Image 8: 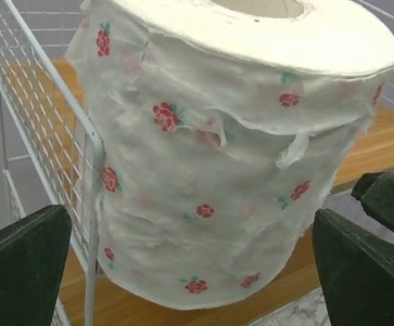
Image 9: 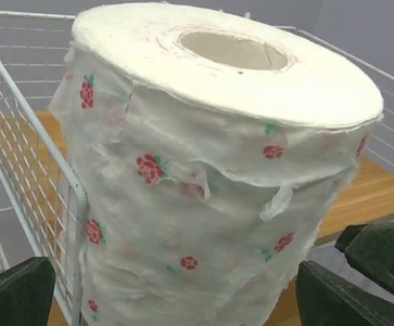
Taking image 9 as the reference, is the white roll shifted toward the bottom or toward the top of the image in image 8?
toward the top
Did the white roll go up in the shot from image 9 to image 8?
yes
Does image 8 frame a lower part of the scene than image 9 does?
yes
